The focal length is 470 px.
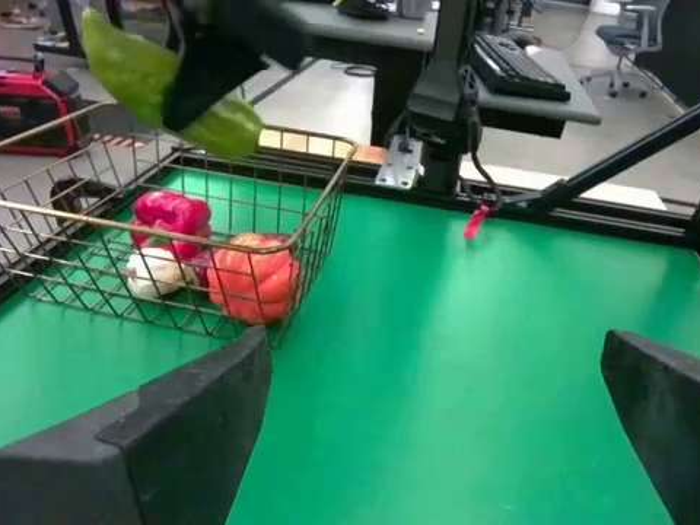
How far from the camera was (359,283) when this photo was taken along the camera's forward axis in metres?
0.496

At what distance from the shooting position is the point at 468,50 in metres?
0.528

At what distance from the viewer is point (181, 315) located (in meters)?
0.445

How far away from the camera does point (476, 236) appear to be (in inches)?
22.92

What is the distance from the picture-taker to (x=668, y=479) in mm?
79

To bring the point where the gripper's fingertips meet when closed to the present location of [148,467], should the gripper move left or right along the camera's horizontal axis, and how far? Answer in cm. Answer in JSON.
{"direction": "left", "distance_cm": 4.8}

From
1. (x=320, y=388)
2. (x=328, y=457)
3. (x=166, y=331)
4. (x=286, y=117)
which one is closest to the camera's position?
(x=328, y=457)

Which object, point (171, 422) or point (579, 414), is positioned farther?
point (579, 414)

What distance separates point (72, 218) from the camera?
0.360 meters

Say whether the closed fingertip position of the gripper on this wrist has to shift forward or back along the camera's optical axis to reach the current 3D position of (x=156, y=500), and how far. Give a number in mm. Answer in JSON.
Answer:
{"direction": "back", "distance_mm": 40}

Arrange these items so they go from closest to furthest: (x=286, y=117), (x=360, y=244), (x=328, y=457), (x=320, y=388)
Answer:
(x=328, y=457) < (x=320, y=388) < (x=360, y=244) < (x=286, y=117)

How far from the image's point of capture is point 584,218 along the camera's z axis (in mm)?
607

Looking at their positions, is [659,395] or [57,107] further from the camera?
[57,107]

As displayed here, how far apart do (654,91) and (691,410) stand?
4.956 meters

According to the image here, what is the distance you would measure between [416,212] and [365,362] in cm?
28.2

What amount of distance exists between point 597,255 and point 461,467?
0.360 metres

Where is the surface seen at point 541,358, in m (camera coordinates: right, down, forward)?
(0.175, 0.087, 0.415)

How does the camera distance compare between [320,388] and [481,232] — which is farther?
[481,232]

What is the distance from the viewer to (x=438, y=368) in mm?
402

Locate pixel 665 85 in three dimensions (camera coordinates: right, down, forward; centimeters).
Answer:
(273.5, -154.1, 382.2)

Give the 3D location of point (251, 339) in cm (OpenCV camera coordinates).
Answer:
(-2.0, 1.6, 10.1)

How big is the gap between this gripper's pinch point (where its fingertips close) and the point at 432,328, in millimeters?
342

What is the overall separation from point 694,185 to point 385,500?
121.37 inches

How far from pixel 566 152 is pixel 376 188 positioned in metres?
2.542

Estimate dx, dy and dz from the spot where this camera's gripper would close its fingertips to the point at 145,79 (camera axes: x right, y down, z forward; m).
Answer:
(-0.144, -0.131, 0.191)

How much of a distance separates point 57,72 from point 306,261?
2.815m

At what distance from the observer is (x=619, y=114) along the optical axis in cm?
349.2
